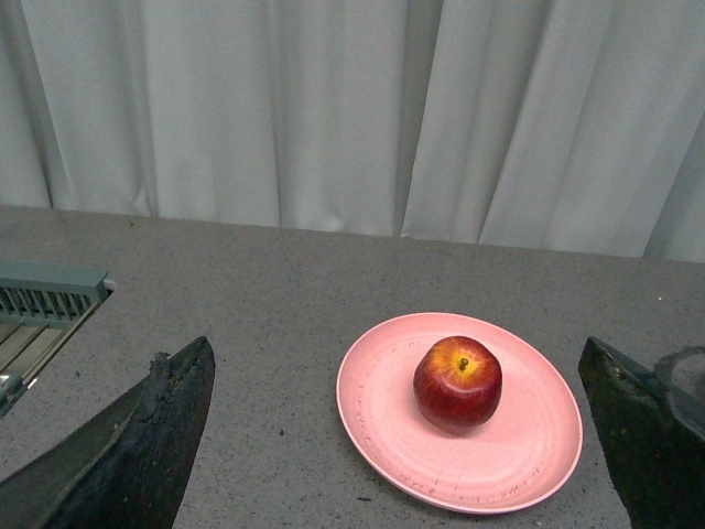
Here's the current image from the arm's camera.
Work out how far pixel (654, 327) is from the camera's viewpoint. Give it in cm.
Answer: 56.8
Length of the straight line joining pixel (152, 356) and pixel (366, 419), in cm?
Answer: 24.7
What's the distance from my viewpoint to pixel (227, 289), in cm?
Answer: 58.7
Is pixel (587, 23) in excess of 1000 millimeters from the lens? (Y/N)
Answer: N
